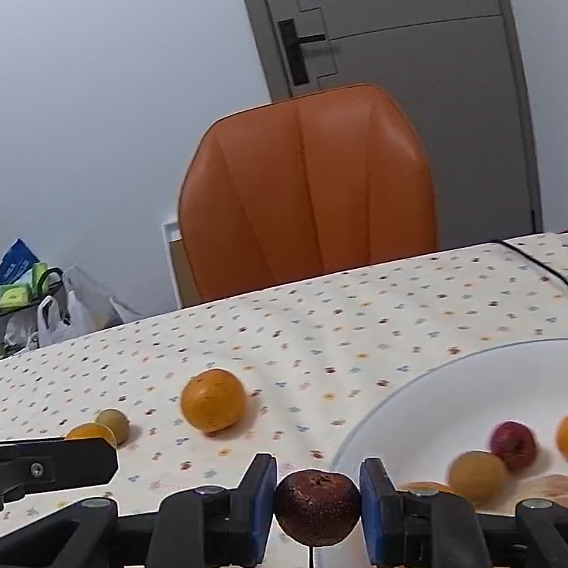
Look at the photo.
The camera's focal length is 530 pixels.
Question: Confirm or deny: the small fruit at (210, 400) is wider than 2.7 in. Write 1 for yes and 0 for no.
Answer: 0

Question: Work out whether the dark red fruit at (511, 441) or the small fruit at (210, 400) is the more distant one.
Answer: small fruit

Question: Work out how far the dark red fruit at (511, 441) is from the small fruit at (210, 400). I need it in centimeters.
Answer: 18.6

